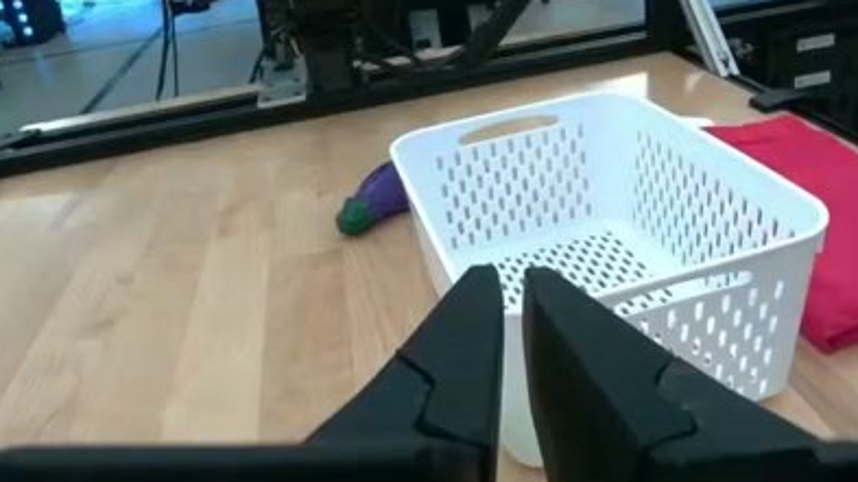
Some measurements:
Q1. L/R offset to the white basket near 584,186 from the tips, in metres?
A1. right: 0.072 metres

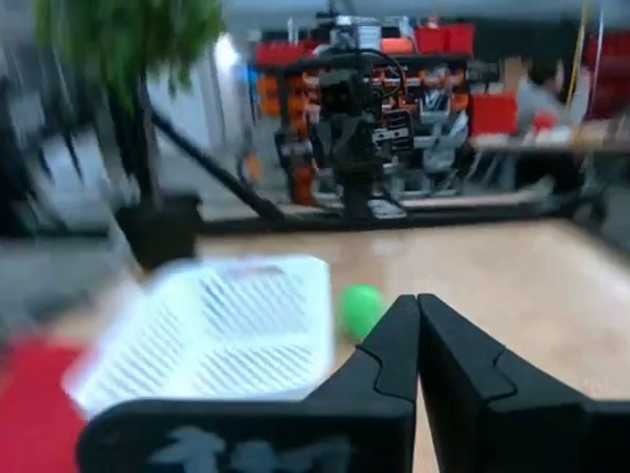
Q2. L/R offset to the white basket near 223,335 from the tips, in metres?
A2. left: 0.150 metres

